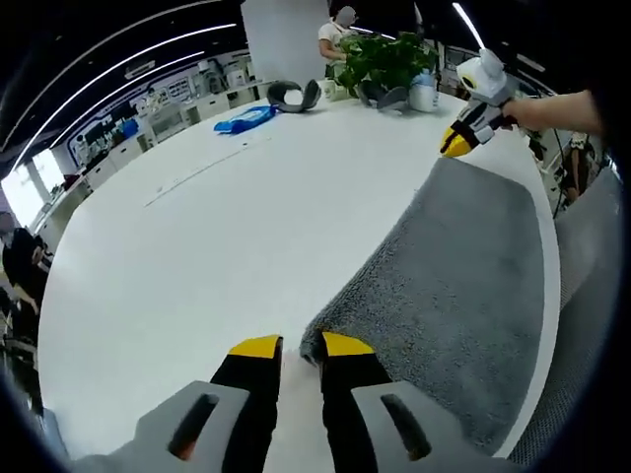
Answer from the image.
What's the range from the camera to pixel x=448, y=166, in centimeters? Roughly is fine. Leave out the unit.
25

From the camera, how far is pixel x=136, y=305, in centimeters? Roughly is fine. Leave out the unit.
16

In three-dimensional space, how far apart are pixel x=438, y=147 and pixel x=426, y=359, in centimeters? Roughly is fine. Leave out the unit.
38

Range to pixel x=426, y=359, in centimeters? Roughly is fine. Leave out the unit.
10

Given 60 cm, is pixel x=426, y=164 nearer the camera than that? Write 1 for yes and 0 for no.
1

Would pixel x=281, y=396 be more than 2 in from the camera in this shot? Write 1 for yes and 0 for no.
1

